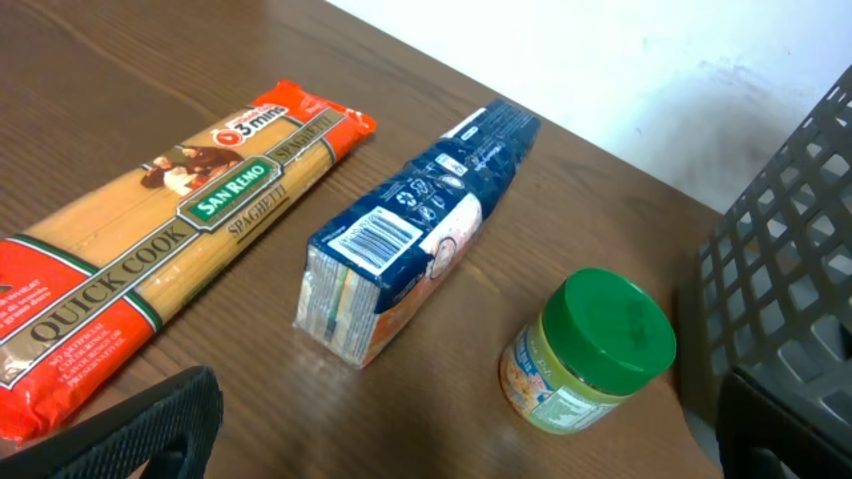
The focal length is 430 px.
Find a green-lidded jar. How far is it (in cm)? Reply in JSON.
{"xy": [583, 357], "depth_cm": 21.5}
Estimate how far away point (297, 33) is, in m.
0.526
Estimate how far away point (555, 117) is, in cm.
58.4
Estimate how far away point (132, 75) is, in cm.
37.1
